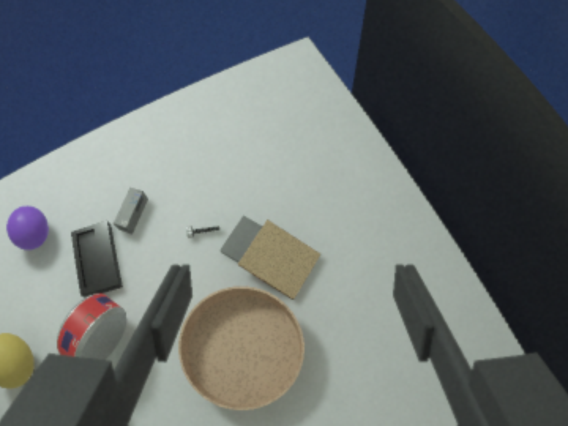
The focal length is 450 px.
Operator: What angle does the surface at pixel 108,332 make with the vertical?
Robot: 0 deg
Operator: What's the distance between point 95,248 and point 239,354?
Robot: 9 inches
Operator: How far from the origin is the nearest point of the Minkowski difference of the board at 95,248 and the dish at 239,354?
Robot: 4 inches
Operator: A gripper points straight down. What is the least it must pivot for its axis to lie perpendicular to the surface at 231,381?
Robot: 0 deg
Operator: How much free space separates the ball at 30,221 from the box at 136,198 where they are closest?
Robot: 4 inches
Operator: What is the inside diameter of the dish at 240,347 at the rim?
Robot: 5 inches
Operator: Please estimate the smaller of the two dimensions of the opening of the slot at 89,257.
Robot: 1 inch
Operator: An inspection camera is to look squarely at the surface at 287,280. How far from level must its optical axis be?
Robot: 76 deg
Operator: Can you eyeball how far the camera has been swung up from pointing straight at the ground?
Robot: 22 deg
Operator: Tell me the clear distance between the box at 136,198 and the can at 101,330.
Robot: 3 inches
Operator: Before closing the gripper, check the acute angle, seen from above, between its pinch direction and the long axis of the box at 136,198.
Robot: 73 deg
